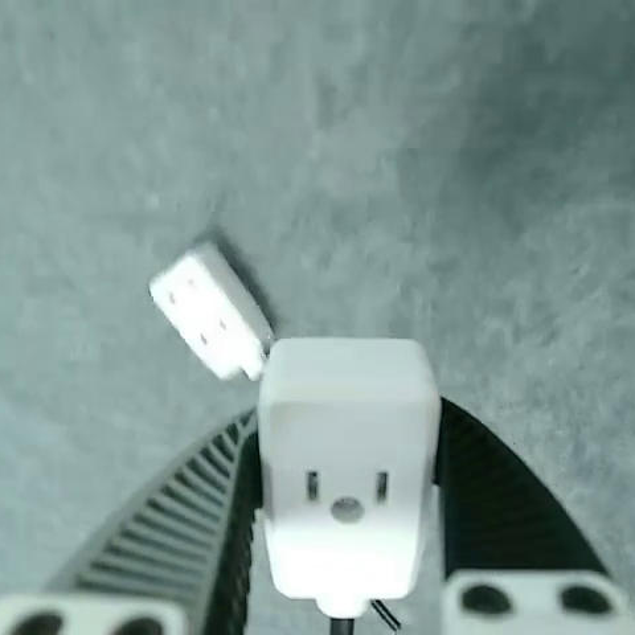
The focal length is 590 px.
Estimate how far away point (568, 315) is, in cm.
22.8
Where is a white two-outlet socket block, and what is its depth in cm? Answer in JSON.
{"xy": [200, 294], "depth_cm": 25.5}
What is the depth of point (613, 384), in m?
0.228
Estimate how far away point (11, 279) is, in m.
0.312
